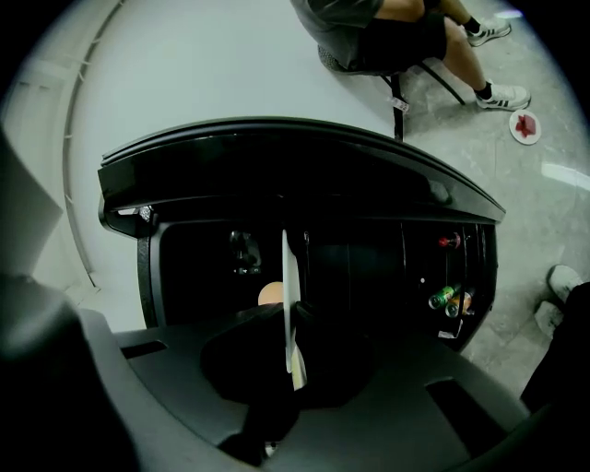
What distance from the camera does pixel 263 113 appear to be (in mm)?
508

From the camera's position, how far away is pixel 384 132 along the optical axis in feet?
2.23

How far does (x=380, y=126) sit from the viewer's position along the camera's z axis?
2.185 feet

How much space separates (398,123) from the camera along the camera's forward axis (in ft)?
2.26

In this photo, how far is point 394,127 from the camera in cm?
69.2

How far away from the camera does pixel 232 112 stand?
1.564 feet

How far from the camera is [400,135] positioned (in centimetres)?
70.7

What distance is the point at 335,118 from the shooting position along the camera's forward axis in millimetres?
592
